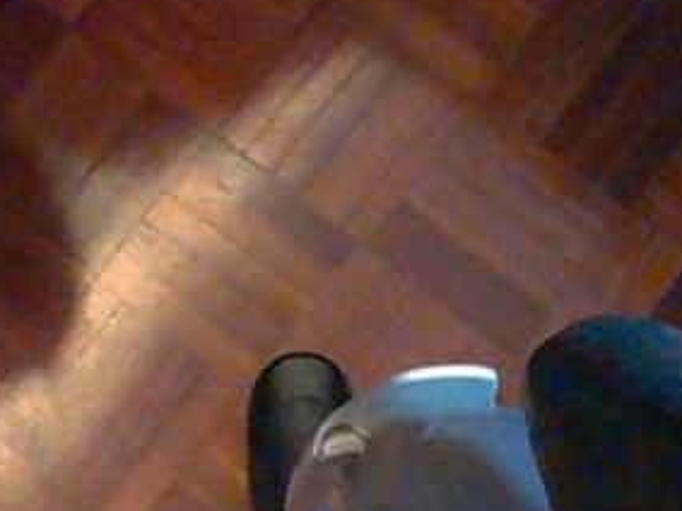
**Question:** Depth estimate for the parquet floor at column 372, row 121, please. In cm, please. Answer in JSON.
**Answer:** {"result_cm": 64.8}

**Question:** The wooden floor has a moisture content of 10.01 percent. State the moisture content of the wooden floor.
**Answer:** The moisture content of the wooden floor is 10.01 percent.

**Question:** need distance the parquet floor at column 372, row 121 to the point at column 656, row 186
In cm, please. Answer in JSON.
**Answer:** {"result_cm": 19.0}

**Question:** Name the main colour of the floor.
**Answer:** The floor is mostly reddish brown.

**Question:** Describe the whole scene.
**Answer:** The view looks down on a parquet floor with wooden strips laid in blocks, lit by a bright patch on the left and darker toward the top corners. Along the bottom edge are dark, rounded shapes with a pale, bluish, partly see-through object between them.

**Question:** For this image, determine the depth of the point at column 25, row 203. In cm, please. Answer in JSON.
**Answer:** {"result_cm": 61.1}

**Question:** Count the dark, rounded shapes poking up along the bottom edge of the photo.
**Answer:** There are two of them.

